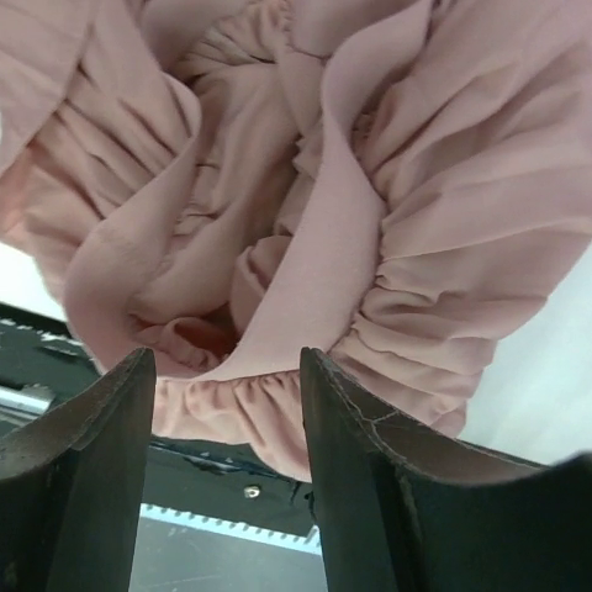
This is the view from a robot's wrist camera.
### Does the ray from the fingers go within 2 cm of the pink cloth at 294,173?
no

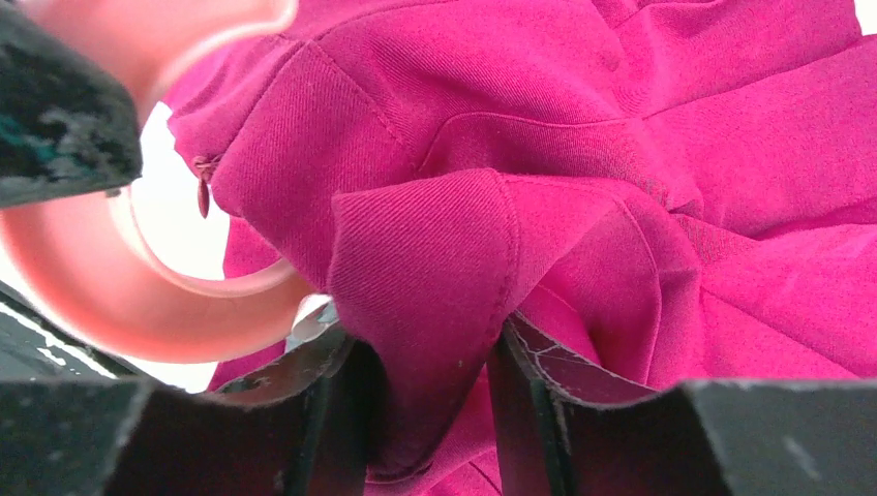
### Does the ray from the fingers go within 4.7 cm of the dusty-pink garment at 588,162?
no

